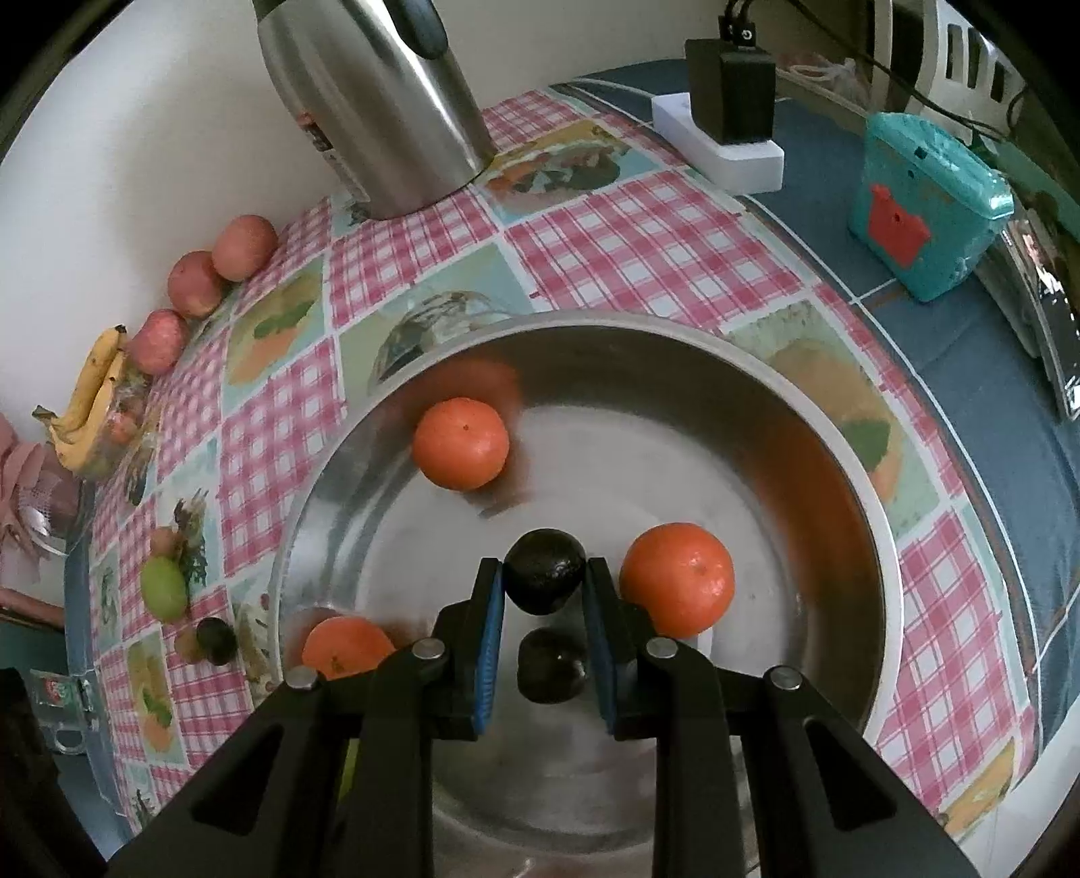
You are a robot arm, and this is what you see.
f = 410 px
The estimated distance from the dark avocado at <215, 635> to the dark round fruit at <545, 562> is 8 inches.
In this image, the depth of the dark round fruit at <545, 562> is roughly 4 inches.
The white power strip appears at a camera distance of 7 inches.
